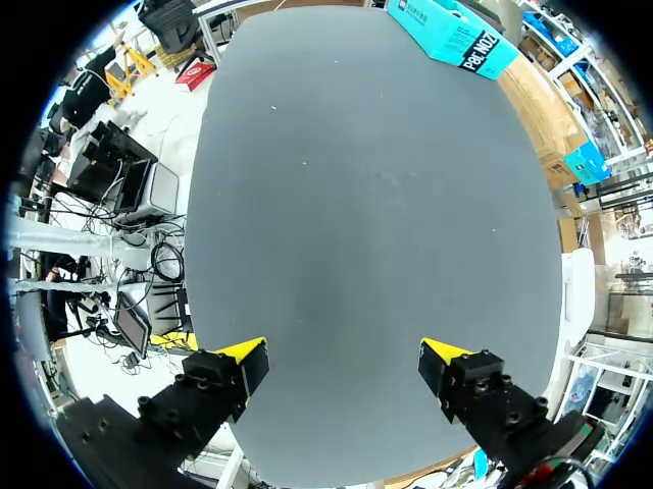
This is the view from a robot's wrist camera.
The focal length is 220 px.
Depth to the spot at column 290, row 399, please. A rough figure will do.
roughly 222 millimeters
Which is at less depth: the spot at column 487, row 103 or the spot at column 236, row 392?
the spot at column 236, row 392
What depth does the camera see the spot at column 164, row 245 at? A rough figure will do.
roughly 767 millimeters
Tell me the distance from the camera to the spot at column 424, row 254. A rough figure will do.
roughly 249 millimeters
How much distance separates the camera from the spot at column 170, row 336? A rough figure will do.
roughly 813 millimeters
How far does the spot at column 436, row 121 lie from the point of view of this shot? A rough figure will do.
roughly 267 millimeters
